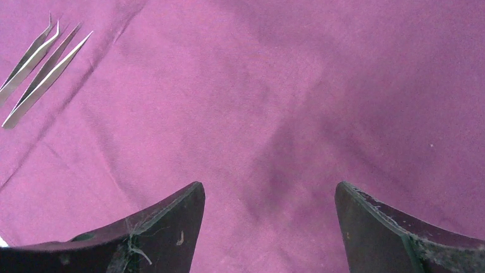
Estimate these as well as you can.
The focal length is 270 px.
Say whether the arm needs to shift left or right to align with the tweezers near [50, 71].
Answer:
left
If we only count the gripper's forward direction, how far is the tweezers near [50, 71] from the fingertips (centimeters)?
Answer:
roughly 15.3 cm
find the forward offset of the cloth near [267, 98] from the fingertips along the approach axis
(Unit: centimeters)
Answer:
roughly 9.9 cm
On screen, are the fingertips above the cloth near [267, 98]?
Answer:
no
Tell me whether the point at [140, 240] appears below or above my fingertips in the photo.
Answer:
below
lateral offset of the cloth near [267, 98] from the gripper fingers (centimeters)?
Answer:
left by 0.2 cm
